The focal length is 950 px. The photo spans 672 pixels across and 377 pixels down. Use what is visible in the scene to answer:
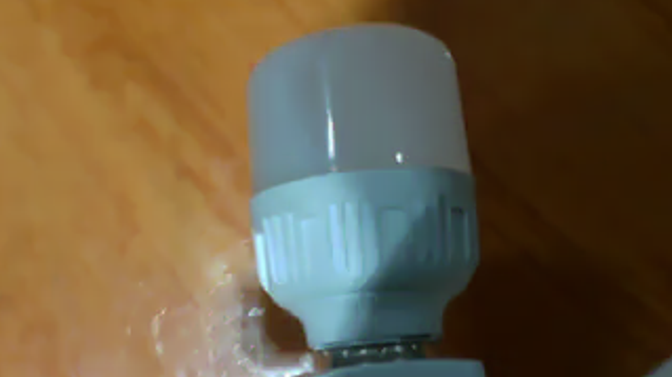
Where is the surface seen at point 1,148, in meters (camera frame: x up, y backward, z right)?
(0.014, -0.327, -0.118)

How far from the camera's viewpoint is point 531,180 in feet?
1.09

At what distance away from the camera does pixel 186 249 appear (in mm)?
328

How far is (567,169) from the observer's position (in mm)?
333

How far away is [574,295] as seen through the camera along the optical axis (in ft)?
1.09

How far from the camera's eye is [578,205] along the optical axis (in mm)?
333

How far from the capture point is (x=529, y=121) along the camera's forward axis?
333 mm

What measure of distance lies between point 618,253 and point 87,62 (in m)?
0.19

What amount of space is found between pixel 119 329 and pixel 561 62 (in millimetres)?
177

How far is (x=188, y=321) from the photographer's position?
327 mm

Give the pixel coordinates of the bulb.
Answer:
[359, 161]

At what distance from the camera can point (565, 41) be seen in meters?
0.34

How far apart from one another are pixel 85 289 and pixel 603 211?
179 mm

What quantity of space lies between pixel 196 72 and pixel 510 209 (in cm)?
11.7

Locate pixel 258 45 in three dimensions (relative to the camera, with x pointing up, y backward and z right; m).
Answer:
(0.050, -0.331, -0.027)
